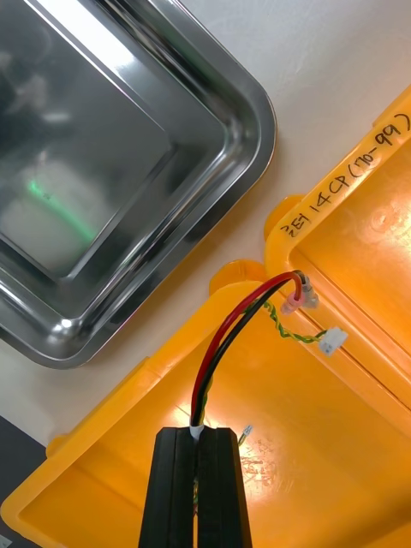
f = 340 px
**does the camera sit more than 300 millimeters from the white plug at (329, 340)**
No

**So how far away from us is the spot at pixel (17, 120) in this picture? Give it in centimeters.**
Approx. 23.3 centimeters

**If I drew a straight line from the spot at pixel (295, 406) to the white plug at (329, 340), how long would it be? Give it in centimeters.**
Approx. 12.6 centimeters

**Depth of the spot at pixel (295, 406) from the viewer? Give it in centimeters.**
Approx. 29.5 centimeters

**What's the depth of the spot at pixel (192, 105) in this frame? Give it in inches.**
Approx. 8.7 inches

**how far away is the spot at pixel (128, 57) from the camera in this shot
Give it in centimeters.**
Approx. 21.3 centimeters

